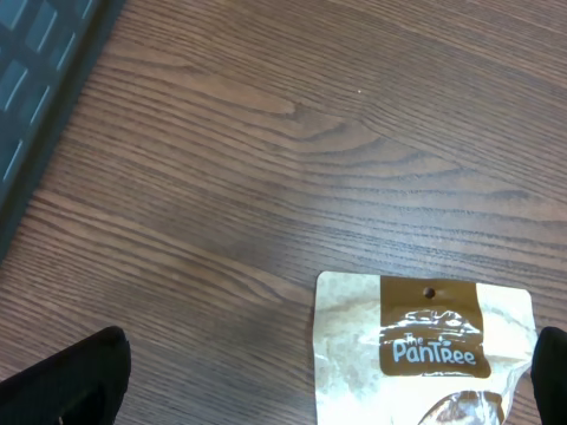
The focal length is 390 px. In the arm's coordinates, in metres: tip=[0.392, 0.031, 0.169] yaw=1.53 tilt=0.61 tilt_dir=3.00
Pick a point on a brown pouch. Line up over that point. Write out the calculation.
Brown pouch: at (424, 342)
Going straight down, the gripper lands at: (304, 298)
Error right in the picture ~ 0.077 m
Error up in the picture ~ -0.026 m
Picture right, in the arm's axes = (cos(yaw), sin(yaw)) = (cos(1.53), sin(1.53)) = (0.041, 0.999)
Picture up, in the arm's axes = (-sin(yaw), cos(yaw)) = (-0.999, 0.041)
Move = error right * picture right + error up * picture up = 0.077 * (0.041, 0.999) + (-0.026) * (-0.999, 0.041) = (0.029, 0.076) m
Goal = tip + move = (0.392, 0.031) + (0.029, 0.076) = (0.421, 0.107) m
Distance to move = sqrt(0.029**2 + 0.076**2) = 0.081 m
Lined up before moving (within 0.02 m)? 0.081 >= 0.02, so no
